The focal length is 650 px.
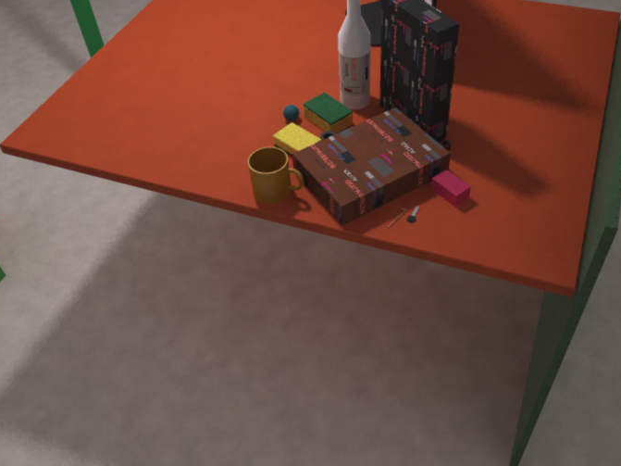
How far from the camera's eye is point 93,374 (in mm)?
2122

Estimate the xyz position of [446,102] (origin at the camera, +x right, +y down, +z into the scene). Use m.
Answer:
(0.304, -0.292, 1.460)

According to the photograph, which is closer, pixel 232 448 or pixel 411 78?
pixel 411 78

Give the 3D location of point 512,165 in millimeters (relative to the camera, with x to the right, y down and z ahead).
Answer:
(454, -152, 1469)

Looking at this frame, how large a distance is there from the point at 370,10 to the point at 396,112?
555 millimetres

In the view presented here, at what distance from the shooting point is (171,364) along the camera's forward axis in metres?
2.129

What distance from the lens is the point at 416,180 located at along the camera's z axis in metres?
1.419

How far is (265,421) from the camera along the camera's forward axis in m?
1.975

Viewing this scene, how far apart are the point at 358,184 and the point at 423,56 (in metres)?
0.307

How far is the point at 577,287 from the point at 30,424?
1.641 meters

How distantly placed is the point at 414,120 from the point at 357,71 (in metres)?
0.180

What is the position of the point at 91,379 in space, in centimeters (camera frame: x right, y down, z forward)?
(-70.5, 47.0, 211.1)

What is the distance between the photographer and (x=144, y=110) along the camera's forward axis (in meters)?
1.693

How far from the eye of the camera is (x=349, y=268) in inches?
92.51

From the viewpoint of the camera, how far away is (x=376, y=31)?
73.10 inches

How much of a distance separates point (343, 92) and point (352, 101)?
0.101 ft

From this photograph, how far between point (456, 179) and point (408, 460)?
2.932ft

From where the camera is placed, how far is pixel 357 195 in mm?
1353

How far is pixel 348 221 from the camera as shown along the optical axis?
4.531 feet

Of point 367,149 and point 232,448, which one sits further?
point 232,448
